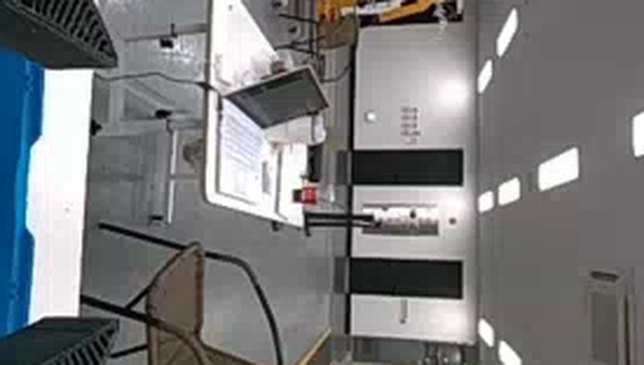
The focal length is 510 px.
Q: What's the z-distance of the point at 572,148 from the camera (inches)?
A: The depth is 191.2 inches.
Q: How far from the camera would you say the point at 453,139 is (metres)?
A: Depth: 8.685 metres.
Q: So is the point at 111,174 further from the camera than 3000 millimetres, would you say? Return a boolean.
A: false
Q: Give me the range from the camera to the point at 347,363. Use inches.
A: Looks like 318.7 inches.
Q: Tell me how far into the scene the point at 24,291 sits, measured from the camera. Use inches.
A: About 16.6 inches from the camera.
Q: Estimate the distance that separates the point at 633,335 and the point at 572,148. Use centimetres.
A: It's about 191.1 centimetres.
